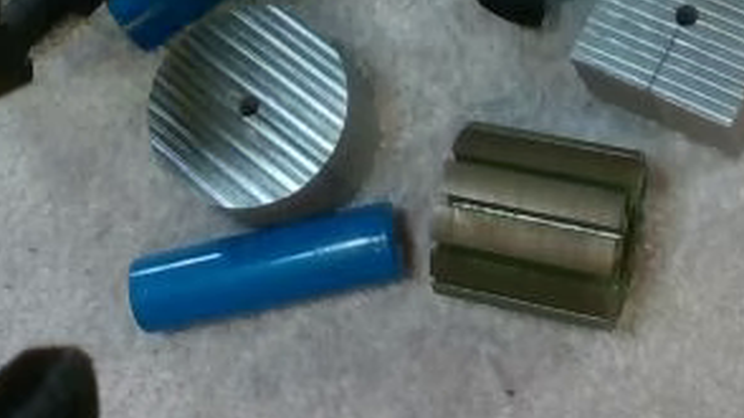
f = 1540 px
Q1. Going sideways from the right border of the picture to the blue cylinder at pixel [337, 252], would the path cross the small grey block at pixel [687, 36]'s horizontal position?
A1. yes

Q2. Pushing the small grey block at pixel [687, 36] from its right side in the image, would it travel toward the edge or the middle of the photo?
A2. the middle

